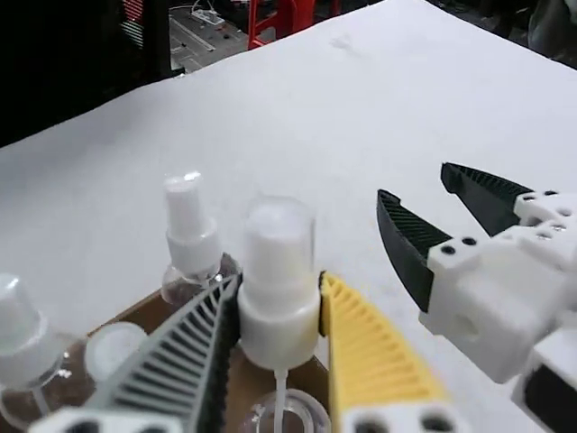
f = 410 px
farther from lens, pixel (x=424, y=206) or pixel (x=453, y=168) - Pixel (x=424, y=206).
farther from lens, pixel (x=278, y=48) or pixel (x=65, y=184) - Pixel (x=278, y=48).
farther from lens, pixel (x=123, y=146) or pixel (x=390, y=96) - Pixel (x=390, y=96).
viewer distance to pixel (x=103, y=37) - 46.3 centimeters.
